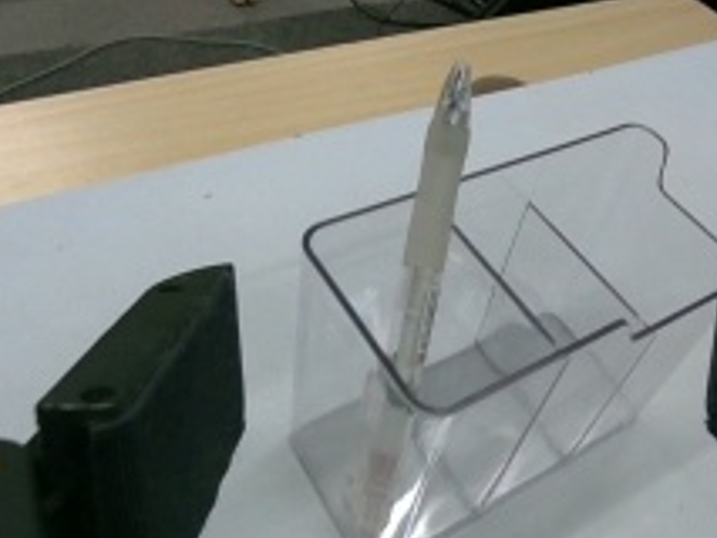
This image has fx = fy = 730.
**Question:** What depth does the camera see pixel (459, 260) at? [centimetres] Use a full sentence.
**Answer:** From the viewpoint of this photo, pixel (459, 260) is 21.0 cm away.

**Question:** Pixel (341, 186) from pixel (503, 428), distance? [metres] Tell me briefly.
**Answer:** Straight-line distance, pixel (341, 186) to pixel (503, 428): 0.191 m.

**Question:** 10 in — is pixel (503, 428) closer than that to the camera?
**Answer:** Yes.

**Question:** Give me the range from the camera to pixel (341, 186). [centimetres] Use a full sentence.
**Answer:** The camera is separated from pixel (341, 186) by 35.3 cm.

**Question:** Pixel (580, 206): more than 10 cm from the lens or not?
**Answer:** Yes.

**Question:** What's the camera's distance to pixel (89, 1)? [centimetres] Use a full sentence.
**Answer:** In camera coordinates, pixel (89, 1) has a depth of 169.6 cm.

